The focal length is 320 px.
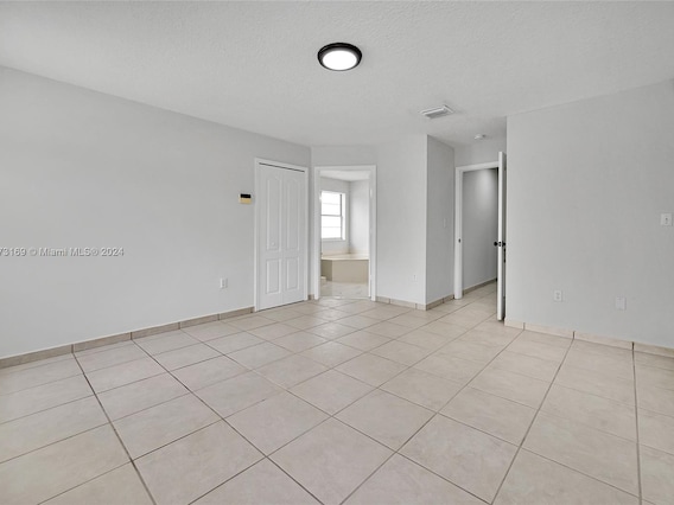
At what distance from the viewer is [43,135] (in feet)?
9.95

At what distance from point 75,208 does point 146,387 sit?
193 centimetres

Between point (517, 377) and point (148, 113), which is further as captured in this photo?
point (148, 113)

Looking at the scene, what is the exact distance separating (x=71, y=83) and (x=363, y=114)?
2.87m

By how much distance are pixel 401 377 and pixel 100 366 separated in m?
2.58

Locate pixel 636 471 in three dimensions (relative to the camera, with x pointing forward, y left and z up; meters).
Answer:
(1.52, -1.47, -1.07)

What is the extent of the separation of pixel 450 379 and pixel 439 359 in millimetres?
394

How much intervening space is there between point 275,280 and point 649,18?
4.61 meters

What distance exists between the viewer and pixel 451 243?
209 inches

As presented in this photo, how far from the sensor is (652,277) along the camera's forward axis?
291 cm

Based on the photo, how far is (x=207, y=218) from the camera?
4.15 metres

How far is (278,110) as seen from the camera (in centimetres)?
373

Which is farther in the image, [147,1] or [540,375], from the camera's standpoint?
[540,375]

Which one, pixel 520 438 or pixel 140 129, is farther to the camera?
pixel 140 129

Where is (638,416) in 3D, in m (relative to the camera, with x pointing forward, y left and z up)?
(1.96, -1.91, -1.04)

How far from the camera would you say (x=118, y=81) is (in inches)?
120

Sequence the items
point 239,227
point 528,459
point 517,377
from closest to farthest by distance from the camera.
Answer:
point 528,459 < point 517,377 < point 239,227

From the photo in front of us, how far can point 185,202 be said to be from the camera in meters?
3.95

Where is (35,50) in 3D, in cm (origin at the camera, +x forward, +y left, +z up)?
(258, 230, 155)

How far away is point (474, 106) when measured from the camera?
136 inches

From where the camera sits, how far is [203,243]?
13.6ft

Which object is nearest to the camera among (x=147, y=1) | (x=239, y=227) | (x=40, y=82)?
(x=147, y=1)

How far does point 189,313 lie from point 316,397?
8.04 ft
